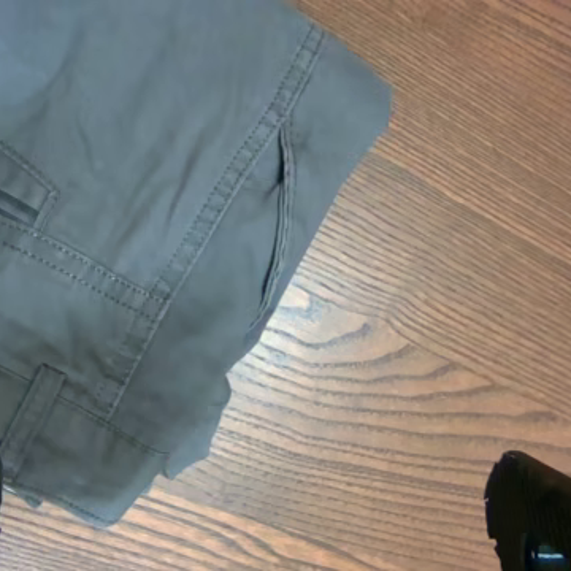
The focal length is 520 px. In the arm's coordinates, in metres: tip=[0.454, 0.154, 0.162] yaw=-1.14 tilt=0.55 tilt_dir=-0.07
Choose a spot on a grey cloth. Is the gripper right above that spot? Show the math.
Grey cloth: pixel (43, 172)
Where the gripper would land: (159, 372)
Offset right in the picture ≈ -0.048 m
Offset up in the picture ≈ 0.083 m
Picture right, in the arm's axes = (cos(yaw), sin(yaw)) = (cos(-1.14), sin(-1.14)) = (0.418, -0.909)
Picture up, in the arm's axes = (-sin(yaw), cos(yaw)) = (0.909, 0.418)
Move = offset right × picture right + offset up × picture up = -0.048 × (0.418, -0.909) + 0.083 × (0.909, 0.418) = (0.055, 0.078) m
Goal = tip + move = (0.454, 0.154) + (0.055, 0.078) = (0.509, 0.232) m
Distance to move = √(0.055² + 0.078²) = 0.095 m
Lined up (within 0.02 m)? 0.095 ≥ 0.02, so no
